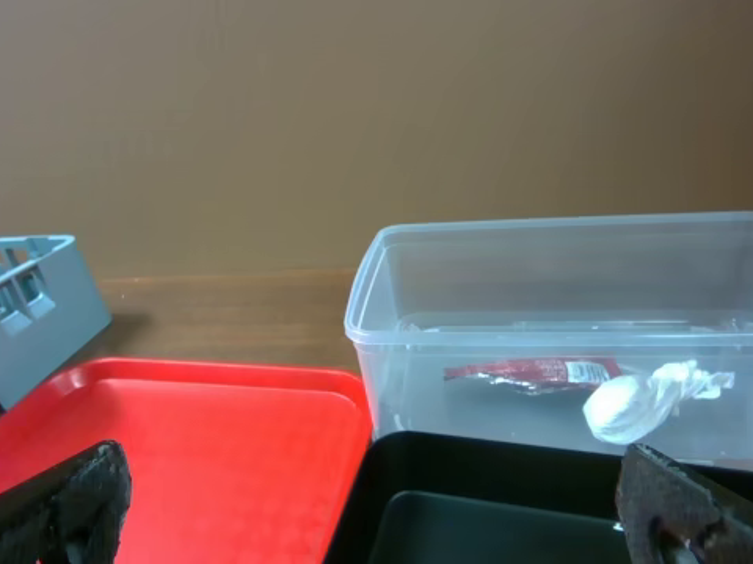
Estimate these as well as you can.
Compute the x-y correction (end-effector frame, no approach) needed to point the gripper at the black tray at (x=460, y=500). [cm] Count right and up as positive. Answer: (5.1, -17.6)
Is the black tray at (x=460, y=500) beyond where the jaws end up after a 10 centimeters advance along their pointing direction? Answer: Yep
